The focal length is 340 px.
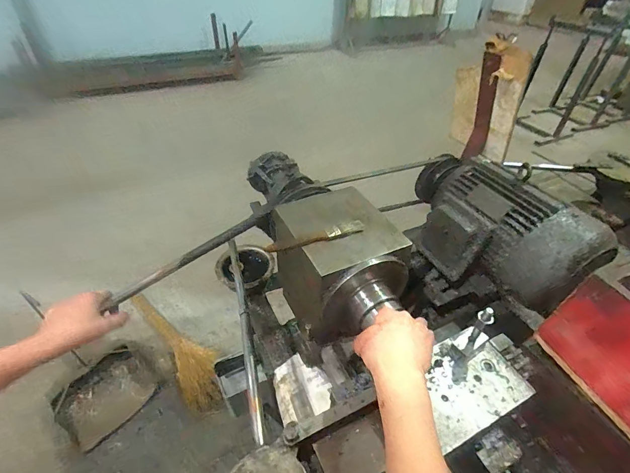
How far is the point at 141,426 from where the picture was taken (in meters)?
1.280

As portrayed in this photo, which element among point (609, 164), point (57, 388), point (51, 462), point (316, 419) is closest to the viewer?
point (316, 419)

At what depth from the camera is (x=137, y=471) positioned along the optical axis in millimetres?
1180

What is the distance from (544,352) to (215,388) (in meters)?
1.167

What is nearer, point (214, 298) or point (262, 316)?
point (262, 316)

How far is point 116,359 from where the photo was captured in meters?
1.429

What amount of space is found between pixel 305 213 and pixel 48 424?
4.439 feet

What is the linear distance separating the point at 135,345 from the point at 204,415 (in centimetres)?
45.9

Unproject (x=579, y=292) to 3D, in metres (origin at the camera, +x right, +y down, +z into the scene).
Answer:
(0.349, 0.073, 0.455)

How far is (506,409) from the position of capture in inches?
17.22

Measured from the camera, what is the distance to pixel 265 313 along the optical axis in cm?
79.7

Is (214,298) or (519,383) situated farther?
(214,298)

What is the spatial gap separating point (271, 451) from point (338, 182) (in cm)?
48.6

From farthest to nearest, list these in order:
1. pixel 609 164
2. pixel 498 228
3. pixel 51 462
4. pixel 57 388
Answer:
pixel 57 388
pixel 51 462
pixel 609 164
pixel 498 228

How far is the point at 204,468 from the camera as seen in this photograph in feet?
3.843

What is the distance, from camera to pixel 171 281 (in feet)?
5.327

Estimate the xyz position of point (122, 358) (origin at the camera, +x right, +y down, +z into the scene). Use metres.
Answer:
(-0.803, 0.507, 1.437)

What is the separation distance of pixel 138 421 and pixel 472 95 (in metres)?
1.562

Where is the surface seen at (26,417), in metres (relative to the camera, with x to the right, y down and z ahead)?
(-1.036, 0.650, 1.238)

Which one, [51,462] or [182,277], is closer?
[51,462]

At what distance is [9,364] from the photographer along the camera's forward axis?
424mm

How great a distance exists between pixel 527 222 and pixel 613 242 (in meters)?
0.126

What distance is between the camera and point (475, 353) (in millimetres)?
489
